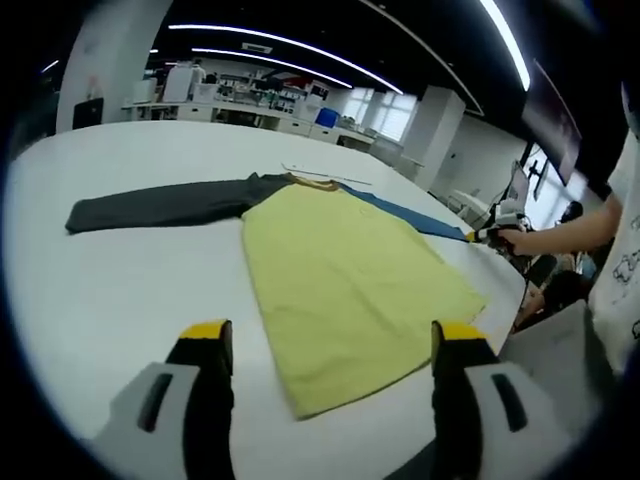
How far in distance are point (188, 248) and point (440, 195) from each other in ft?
17.82

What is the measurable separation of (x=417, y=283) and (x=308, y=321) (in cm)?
18.6

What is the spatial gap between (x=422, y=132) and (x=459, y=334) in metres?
4.74

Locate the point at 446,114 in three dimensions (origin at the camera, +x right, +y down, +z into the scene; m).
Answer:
(2.416, -2.499, 3.323)

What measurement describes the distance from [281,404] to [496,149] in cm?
542.3

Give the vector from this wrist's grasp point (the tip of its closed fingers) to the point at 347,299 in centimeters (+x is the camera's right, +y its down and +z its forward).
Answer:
(2.3, 1.9, 10.1)

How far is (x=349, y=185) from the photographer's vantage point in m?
0.57

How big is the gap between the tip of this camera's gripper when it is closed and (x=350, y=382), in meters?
0.08

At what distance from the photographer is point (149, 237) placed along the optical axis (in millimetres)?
189

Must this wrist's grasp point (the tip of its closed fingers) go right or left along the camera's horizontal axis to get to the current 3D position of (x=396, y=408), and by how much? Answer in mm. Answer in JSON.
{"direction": "right", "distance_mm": 60}

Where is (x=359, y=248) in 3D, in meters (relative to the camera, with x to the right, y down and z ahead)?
(0.047, 0.019, 0.323)

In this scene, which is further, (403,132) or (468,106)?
(403,132)

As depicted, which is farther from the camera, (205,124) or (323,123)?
(323,123)

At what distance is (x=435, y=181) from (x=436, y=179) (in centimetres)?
5.9

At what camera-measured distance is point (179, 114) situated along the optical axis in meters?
1.50

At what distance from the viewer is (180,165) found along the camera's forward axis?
362mm

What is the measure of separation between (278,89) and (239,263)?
6.48 metres

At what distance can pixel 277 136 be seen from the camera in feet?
2.85

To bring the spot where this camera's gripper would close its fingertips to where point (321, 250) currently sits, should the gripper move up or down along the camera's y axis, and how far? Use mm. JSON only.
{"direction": "up", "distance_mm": 31}

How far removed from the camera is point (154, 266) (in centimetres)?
16.4

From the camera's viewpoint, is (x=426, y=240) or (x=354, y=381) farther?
(x=426, y=240)

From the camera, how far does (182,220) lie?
0.23 metres

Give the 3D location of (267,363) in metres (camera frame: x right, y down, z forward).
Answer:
(-0.048, 0.100, 0.139)

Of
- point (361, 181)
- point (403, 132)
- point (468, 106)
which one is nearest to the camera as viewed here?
point (361, 181)

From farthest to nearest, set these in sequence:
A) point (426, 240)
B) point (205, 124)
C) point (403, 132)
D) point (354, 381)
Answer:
1. point (403, 132)
2. point (205, 124)
3. point (426, 240)
4. point (354, 381)

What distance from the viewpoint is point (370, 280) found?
0.27m

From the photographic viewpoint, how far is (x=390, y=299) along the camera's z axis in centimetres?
24.7
